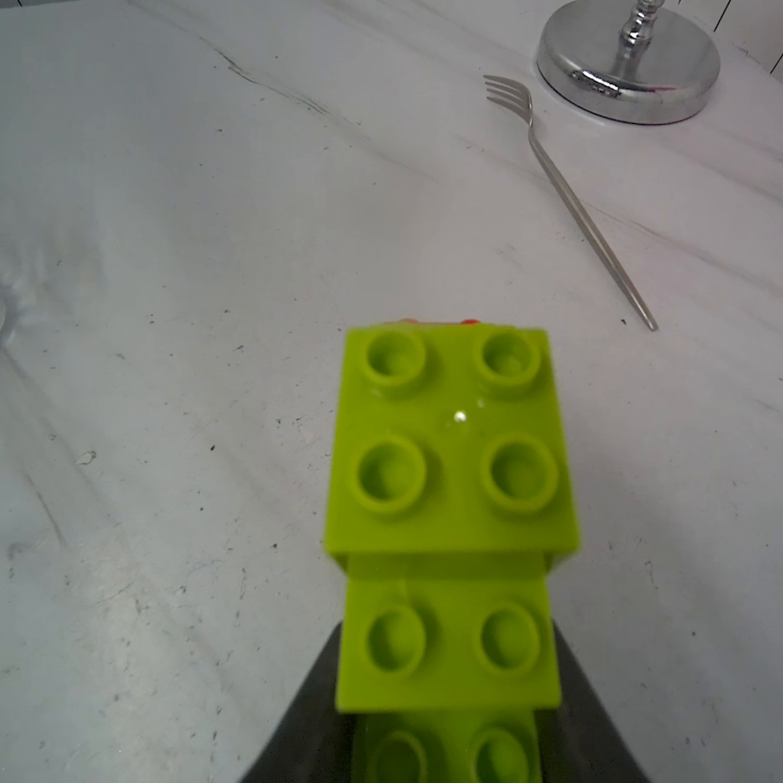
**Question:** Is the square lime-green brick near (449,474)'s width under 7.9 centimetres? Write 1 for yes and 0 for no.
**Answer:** 1

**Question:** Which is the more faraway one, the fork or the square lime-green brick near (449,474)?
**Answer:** fork

